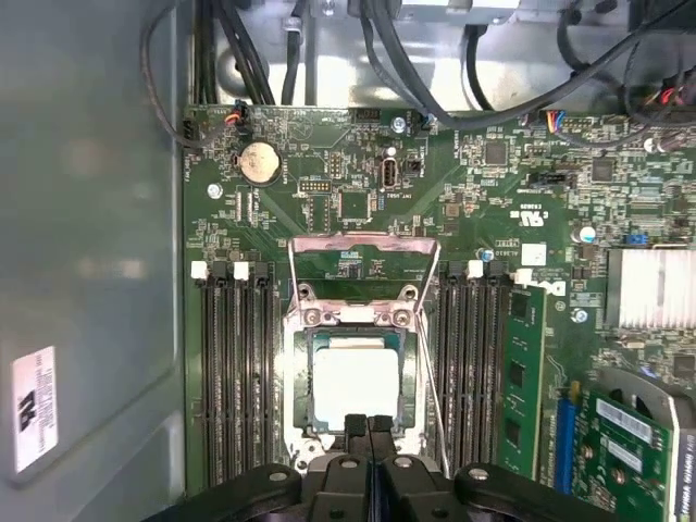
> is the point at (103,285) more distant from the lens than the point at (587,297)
No
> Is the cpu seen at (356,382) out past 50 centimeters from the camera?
No
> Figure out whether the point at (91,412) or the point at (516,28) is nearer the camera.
point at (91,412)
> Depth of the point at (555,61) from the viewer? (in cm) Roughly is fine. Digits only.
24
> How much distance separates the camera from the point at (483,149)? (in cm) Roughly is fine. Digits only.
23
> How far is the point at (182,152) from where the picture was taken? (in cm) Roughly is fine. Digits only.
22
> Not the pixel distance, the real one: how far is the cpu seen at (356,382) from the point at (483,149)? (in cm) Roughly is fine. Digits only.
14
